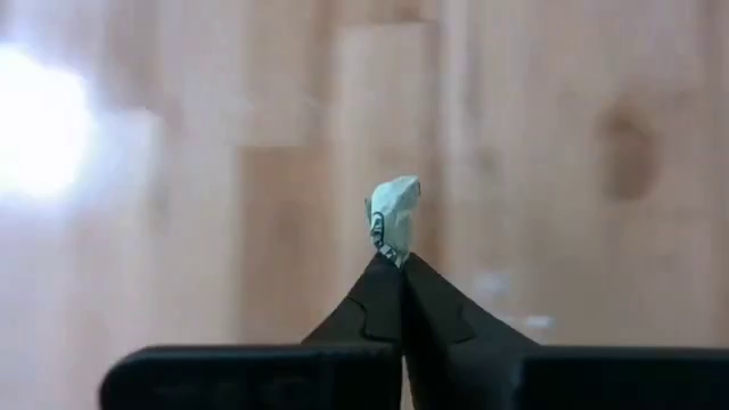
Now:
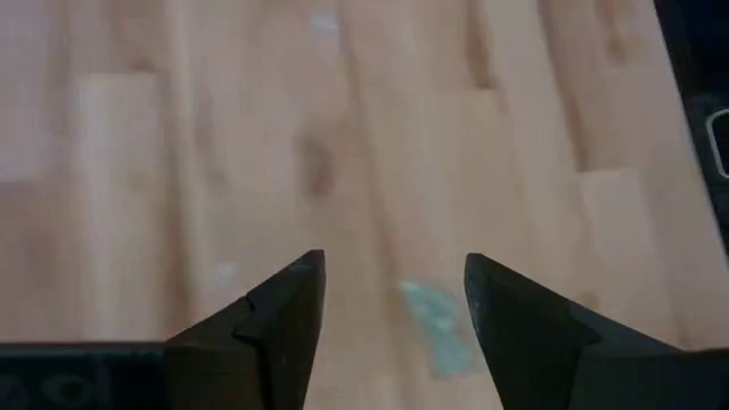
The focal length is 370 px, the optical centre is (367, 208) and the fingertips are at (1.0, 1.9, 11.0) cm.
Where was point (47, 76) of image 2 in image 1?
[308, 31]
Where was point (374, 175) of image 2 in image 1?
[719, 173]
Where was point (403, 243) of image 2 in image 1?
out of view
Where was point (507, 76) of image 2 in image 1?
out of view
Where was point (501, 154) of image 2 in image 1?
out of view
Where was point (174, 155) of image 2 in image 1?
[436, 129]
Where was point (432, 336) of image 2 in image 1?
out of view
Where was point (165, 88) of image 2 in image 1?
[432, 43]
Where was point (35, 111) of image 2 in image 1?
[295, 70]
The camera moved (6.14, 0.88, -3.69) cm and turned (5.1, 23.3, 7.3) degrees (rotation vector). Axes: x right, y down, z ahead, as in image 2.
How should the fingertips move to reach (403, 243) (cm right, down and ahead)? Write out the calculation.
In image 1: out of view, so can't triangulate
Depth ≈ 20.4 cm
Right of the camera = (x - centre x) × depth / focal length = (403 - 367) × 20.4 / 370 = 2.0 cm
Down from the camera = (y - centre y) × depth / focal length = (243 - 208) × 20.4 / 370 = 1.9 cm
Offset = (right, down, depth) - fingertips = (2.0, 1.9, 20.4) - (1.0, 1.9, 11.0) = (1.0, 0.0, 9.4) cm
Between the fingers? no
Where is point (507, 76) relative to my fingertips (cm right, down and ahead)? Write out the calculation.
In image 1: out of view, so can't triangulate
Depth ≈ 23.8 cm
Right of the camera = (x - centre x) × depth / focal length = (507 - 367) × 23.8 / 370 = 9.0 cm
Down from the camera = (y - centre y) × depth / focal length = (76 - 208) × 23.8 / 370 = -8.5 cm
Offset = (right, down, depth) - fingertips = (9.0, -8.5, 23.8) - (1.0, 1.9, 11.0) = (8.0, -10.4, 12.8) cm
Between the fingers? no
